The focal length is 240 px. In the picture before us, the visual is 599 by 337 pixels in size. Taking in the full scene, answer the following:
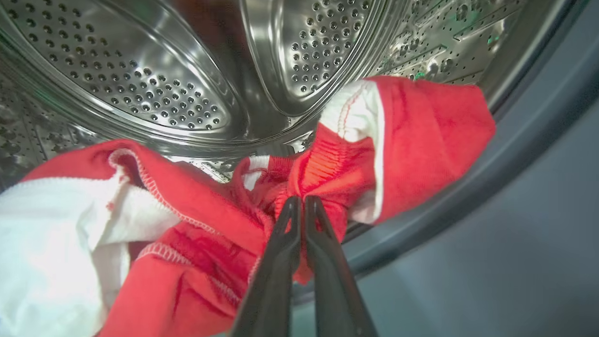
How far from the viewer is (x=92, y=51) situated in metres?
0.29

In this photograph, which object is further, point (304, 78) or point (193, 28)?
point (304, 78)

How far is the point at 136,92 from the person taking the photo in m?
0.34

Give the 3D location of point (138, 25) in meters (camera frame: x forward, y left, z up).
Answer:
(0.284, 0.194, 0.173)

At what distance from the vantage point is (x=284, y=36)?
32.4 centimetres

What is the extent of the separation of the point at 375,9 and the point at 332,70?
0.09 meters

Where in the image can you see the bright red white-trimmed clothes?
[418, 131]

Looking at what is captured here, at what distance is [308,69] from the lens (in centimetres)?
35.8

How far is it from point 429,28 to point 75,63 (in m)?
0.45

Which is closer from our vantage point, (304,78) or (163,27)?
(163,27)

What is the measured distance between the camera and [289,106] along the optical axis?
0.39 metres

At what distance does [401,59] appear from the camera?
326 millimetres

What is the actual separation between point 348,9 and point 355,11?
0.033 ft

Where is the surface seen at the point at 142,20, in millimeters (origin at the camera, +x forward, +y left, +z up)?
(279, 186, 176)

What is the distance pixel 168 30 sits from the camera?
11.48 inches

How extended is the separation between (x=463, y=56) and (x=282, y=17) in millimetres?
219

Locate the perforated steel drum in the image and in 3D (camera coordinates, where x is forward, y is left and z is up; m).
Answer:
[138,79], at (0.327, 0.223, 0.124)

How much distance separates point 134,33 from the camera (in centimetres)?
29.0
